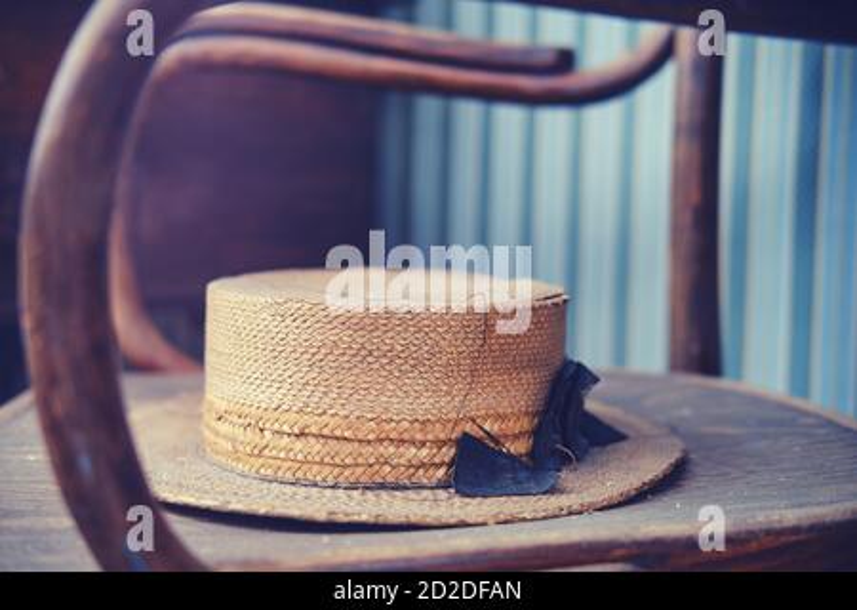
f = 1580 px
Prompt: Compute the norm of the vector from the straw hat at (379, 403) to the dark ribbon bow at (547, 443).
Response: 99 mm

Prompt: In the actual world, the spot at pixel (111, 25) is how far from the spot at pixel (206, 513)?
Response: 261 mm

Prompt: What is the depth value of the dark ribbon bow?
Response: 835 mm

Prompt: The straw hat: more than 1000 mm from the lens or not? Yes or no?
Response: no

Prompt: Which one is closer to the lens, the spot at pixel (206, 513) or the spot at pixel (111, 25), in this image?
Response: the spot at pixel (111, 25)

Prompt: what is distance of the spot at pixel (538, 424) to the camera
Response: 838 mm

